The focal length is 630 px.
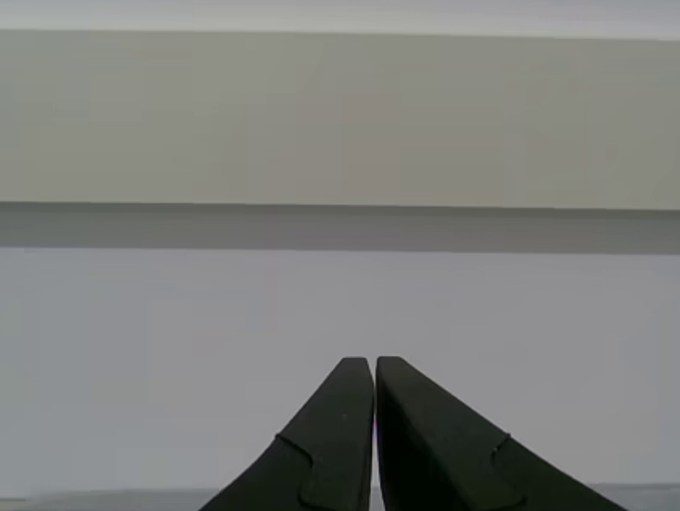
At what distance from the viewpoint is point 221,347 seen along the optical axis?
0.543 m

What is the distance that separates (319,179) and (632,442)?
1.306 ft

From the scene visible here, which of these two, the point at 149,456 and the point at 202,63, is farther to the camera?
the point at 149,456

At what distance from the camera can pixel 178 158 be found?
0.437 meters

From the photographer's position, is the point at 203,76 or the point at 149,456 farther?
the point at 149,456

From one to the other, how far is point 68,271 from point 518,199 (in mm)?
360

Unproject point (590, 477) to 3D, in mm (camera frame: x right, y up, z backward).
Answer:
(238, -212, -605)

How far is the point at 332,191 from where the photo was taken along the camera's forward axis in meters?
0.451

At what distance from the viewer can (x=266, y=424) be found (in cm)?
56.8

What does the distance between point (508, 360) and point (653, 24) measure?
28.6cm

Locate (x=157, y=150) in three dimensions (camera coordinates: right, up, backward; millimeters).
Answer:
(-127, 72, -435)

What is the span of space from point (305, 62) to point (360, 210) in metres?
0.135

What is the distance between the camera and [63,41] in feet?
1.345

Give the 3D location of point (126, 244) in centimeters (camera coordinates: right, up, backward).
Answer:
(-17.5, 0.9, -51.0)

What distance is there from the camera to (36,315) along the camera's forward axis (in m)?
0.522

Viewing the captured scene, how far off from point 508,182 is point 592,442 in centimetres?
28.8

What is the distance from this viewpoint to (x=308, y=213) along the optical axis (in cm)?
51.3

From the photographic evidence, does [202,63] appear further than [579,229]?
No

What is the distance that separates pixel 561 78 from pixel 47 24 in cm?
36.2

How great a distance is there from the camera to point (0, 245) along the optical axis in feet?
1.650

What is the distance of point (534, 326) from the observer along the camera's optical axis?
0.556 meters
